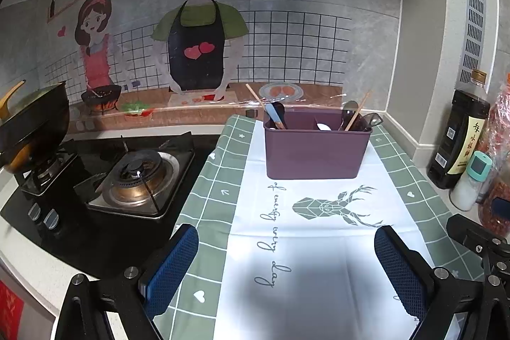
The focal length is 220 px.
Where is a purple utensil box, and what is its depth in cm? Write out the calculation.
Pixel: (303, 152)
Edges: (265, 143), (367, 143)
Size in pixels = 367 - 265 = 102 px
True size ≈ 18.1 cm
Distance from the camera = focal length · true size / size in pixels = 220 · 18.1 / 102 = 39.0 cm
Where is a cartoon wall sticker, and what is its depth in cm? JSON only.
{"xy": [196, 30], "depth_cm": 45.6}
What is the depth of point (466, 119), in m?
0.305
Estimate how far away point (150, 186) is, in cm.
34.3
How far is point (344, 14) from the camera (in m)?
0.449
